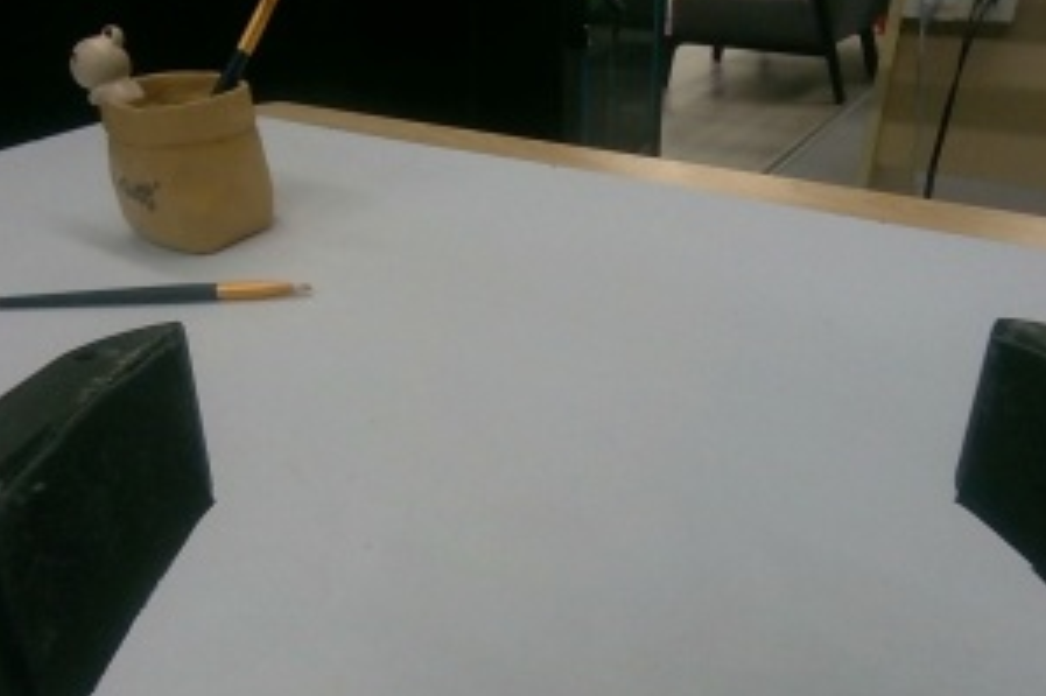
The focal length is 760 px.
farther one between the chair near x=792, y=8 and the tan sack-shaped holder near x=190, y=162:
The chair
